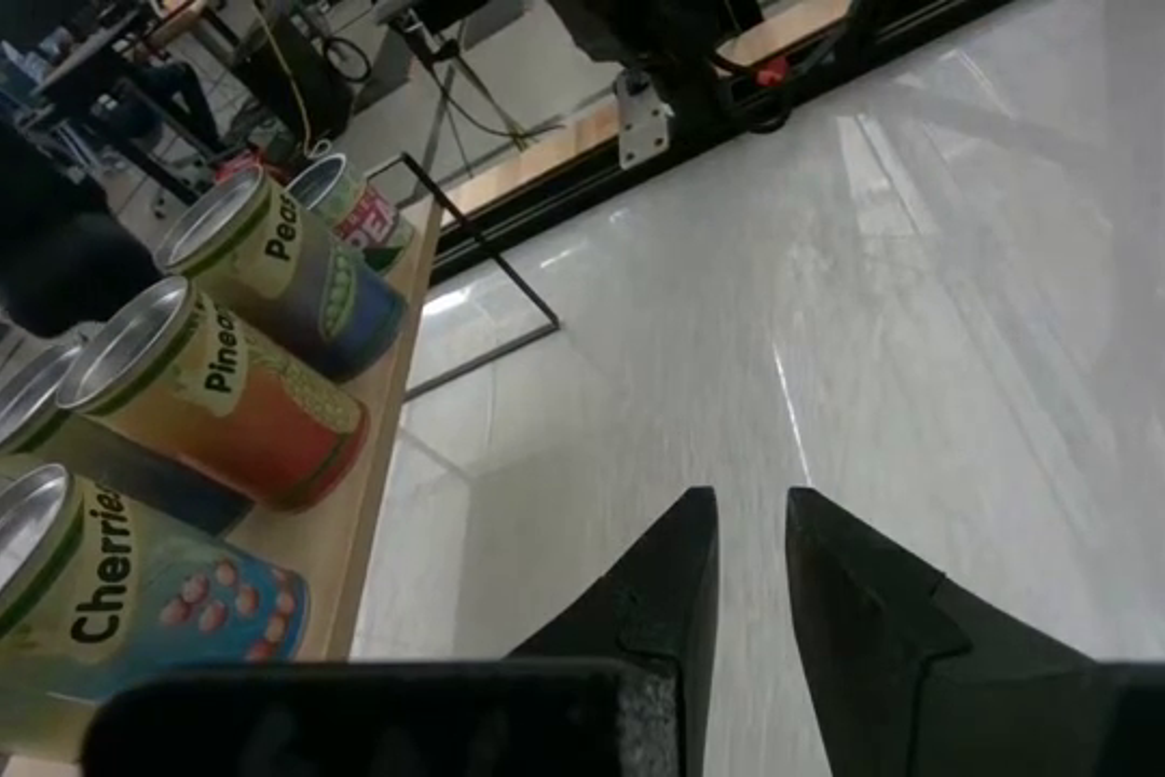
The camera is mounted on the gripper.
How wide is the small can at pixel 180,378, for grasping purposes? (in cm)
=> 6.1 cm
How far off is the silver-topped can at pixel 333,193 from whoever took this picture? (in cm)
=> 38.5 cm
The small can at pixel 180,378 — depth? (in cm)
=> 27.0 cm
